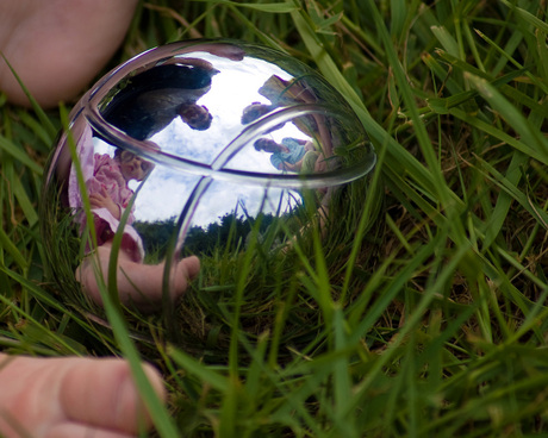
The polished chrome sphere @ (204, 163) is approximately 7 cm in width.
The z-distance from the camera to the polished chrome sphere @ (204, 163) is 23 cm.
